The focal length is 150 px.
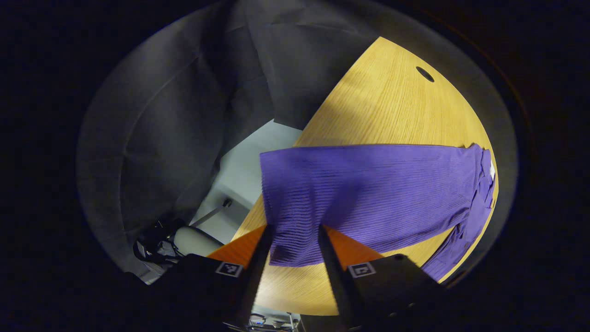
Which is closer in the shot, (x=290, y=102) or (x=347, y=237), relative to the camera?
(x=347, y=237)

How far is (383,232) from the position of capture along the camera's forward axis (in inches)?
5.22

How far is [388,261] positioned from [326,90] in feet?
2.312

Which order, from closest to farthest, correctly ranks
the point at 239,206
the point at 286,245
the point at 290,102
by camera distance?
the point at 286,245 < the point at 290,102 < the point at 239,206

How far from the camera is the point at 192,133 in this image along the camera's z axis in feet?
1.466

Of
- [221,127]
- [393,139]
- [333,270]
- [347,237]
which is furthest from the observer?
[221,127]

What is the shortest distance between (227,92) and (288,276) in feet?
2.379

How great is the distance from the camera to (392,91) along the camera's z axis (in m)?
0.168

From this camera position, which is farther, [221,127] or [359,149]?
[221,127]

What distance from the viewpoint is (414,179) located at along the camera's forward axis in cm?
14.2

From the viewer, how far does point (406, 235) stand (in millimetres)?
128

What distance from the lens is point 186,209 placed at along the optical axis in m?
0.678

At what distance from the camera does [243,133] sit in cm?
85.7

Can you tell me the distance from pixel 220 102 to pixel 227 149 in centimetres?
40.2

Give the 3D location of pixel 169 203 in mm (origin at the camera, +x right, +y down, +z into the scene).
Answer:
(-607, 189, 511)

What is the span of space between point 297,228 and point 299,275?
8.9cm

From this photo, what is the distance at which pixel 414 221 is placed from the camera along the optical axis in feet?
0.430

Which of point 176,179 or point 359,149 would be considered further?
point 176,179

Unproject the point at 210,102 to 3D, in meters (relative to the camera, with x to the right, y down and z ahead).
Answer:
(-0.320, -0.291, 0.446)

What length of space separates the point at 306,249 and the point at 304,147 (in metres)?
0.121

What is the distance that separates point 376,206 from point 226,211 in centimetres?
99.2

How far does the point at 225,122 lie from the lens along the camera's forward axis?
65.4 centimetres

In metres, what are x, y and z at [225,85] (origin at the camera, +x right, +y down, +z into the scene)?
(-0.287, -0.397, 0.476)
